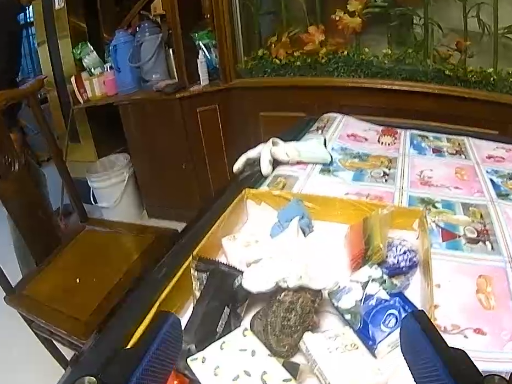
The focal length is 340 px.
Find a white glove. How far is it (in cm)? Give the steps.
Pixel: (308, 150)
Edge pixels: (234, 164), (325, 145)
Size in pixels = √((325 − 234)² + (164 − 145)²) = 93 px
True size ≈ 16.8 cm
Depth = focal length × true size ÷ size in pixels = 340 × 16.8 ÷ 93 = 61.4 cm
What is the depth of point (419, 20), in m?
1.158
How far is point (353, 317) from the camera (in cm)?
27.7
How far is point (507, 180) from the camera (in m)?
0.522
